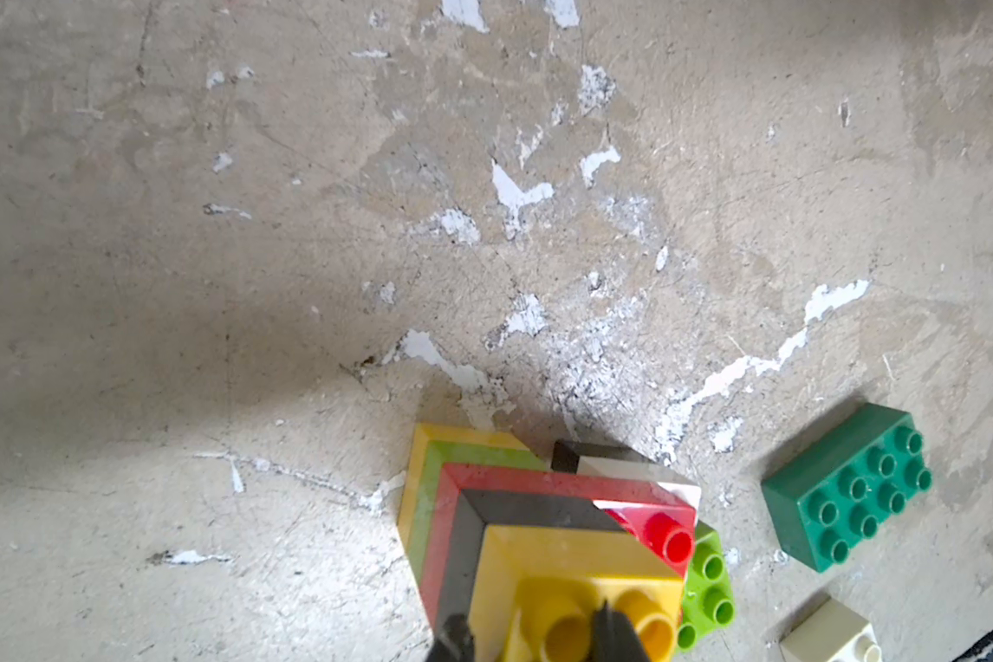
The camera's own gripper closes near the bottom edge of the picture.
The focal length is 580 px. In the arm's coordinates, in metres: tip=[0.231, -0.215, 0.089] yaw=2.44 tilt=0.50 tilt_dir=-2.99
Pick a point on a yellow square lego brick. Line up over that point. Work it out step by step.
Yellow square lego brick: at (553, 573)
Where the gripper would land: (538, 648)
Error right in the picture ≈ 0.000 m
Error up in the picture ≈ 0.013 m
Picture right, in the arm's axes = (cos(yaw), sin(yaw)) = (cos(2.44), sin(2.44)) = (-0.764, 0.645)
Picture up, in the arm's axes = (-sin(yaw), cos(yaw)) = (-0.645, -0.764)
Move = error right * picture right + error up * picture up = 0.000 * (-0.764, 0.645) + 0.013 * (-0.645, -0.764) = (-0.008, -0.010) m
New position = tip + move = (0.231, -0.215) + (-0.008, -0.010) = (0.223, -0.225) m
Distance to move = sqrt((-0.008)^2 + (-0.010)^2) = 0.013 m
Lined up before moving (within 0.02 m)? 0.013 < 0.02, so yes
